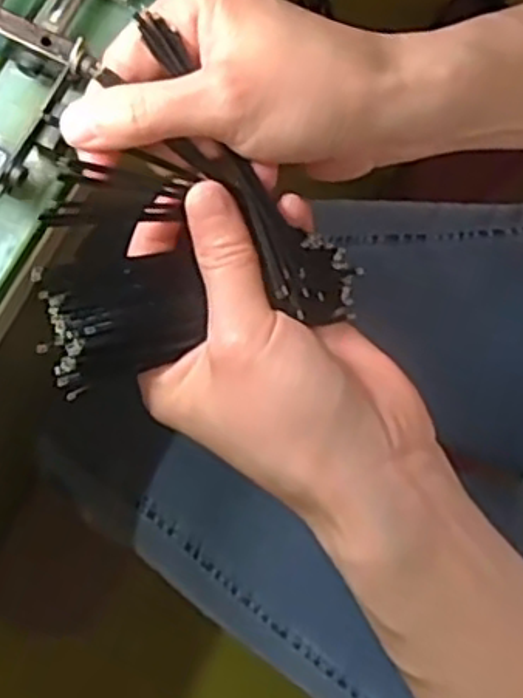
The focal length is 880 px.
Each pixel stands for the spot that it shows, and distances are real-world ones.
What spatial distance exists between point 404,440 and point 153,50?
0.142 metres

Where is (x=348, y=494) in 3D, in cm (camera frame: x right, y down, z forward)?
(2.4, 3.9, 26.8)

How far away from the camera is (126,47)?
0.261 metres

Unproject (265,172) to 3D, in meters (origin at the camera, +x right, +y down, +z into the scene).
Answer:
(0.001, -0.056, 0.274)

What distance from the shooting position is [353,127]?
265mm

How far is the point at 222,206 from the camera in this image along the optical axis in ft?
0.896

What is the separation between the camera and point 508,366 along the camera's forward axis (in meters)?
0.516

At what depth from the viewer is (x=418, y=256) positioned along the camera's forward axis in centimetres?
51.1

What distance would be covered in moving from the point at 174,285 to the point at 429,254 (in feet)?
0.855

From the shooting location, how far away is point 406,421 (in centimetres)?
28.3

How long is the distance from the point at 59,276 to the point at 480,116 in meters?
0.148

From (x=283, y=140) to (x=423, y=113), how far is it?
48 mm

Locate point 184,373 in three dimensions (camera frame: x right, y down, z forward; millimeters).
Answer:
(-25, 7, 283)

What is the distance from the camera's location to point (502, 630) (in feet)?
0.912

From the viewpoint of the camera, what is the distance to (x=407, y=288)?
51.5 cm

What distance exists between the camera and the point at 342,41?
0.263 metres
